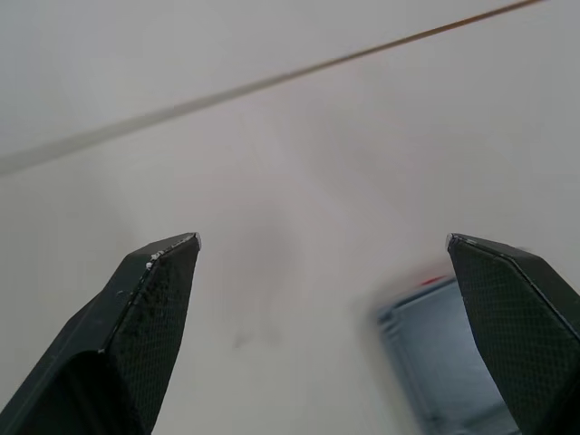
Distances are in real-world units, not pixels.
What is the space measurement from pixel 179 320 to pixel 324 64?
6.40 inches

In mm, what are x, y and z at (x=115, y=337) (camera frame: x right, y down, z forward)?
(-28, 20, 57)

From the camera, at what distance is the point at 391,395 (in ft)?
0.529

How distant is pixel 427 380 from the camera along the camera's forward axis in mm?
157

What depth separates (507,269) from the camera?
0.239 ft

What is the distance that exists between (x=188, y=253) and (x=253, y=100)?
4.93 inches

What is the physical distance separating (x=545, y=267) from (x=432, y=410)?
11.3 cm

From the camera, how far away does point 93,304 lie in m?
0.063

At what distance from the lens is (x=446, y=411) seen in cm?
15.4

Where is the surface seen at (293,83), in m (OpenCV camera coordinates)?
(0.001, -0.073, 0.195)

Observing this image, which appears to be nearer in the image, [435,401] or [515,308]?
[515,308]

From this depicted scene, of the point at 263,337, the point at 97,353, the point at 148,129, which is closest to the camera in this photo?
the point at 97,353

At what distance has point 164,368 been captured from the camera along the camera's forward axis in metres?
0.073

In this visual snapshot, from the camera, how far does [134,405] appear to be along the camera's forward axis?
6.1 centimetres

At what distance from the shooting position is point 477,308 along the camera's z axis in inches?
3.37

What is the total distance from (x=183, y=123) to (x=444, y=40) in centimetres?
15.1

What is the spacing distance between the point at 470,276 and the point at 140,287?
76 mm

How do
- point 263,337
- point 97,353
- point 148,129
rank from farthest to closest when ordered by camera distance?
1. point 148,129
2. point 263,337
3. point 97,353

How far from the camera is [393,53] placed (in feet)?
0.642

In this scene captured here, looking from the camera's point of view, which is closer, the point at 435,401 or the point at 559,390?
the point at 559,390

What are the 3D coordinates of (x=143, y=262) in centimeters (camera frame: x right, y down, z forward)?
(-3.0, 0.9, 7.1)

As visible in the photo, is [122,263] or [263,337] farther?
[263,337]
